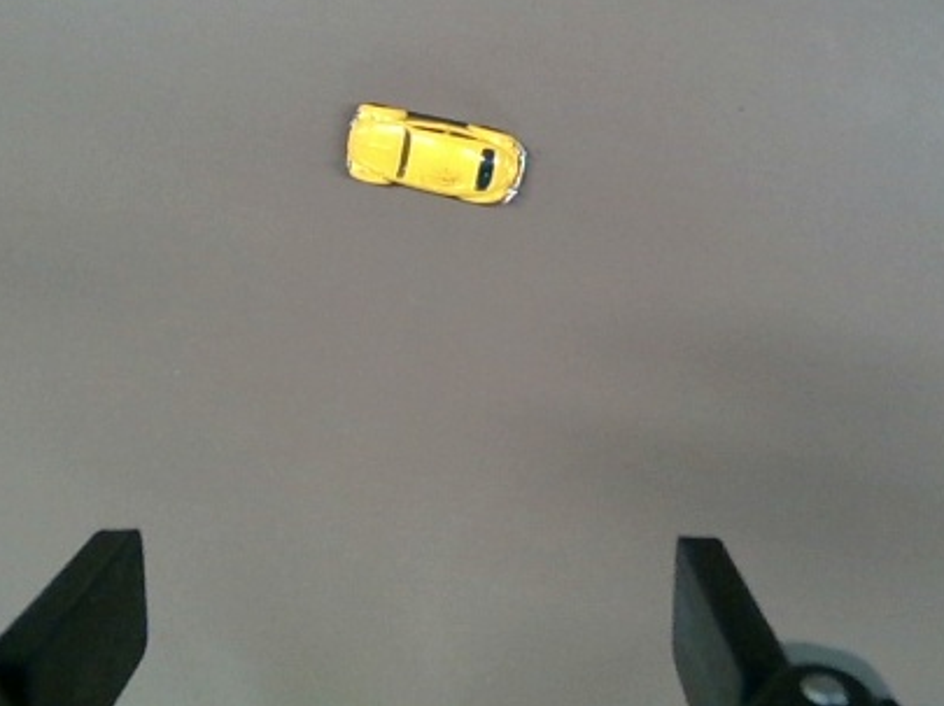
Question: does the tool need to go right to center on the yellow beetle car
Yes or no?
Answer: Yes

Question: What vertical jog, in the end effector's frame, puts the fingertips in line with the yellow beetle car (centimeters)?
Answer: 5.3 cm up relative to the gripper axis.

